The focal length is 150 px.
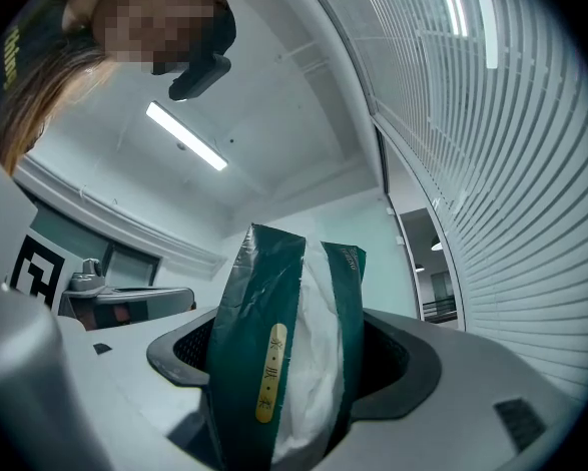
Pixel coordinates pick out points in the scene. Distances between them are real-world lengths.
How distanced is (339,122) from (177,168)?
9.521 ft

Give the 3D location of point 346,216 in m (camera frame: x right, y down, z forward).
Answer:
(0.643, -0.226, 1.809)

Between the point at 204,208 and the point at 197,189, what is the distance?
0.44 meters

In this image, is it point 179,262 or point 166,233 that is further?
point 179,262

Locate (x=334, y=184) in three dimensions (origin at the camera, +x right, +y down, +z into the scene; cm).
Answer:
(63.9, -79.9, 228.9)

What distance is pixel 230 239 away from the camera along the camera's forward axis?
3.08 m

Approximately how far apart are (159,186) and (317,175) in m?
2.85

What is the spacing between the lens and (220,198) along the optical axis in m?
3.12

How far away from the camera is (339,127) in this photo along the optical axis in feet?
6.43

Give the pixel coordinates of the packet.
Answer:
(278, 347)

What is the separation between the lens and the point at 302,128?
6.491ft

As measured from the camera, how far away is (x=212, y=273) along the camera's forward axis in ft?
9.71

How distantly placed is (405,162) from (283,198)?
2237 mm

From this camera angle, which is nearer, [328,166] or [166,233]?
[166,233]

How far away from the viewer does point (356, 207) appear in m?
1.78

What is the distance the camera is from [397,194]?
5.438 feet

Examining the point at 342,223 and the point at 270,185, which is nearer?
the point at 342,223

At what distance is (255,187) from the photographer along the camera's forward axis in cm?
280.0
